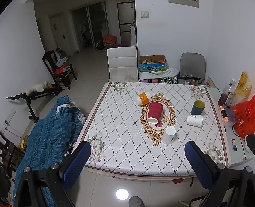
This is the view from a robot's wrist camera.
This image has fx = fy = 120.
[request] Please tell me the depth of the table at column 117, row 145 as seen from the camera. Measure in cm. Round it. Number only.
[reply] 59
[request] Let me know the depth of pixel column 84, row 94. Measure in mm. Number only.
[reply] 2225
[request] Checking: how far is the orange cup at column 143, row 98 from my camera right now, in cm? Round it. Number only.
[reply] 74
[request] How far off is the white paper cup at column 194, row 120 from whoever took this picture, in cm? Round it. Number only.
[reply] 58
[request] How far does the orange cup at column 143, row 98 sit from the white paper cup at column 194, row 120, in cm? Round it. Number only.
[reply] 35
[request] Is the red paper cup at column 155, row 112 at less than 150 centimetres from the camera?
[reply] yes
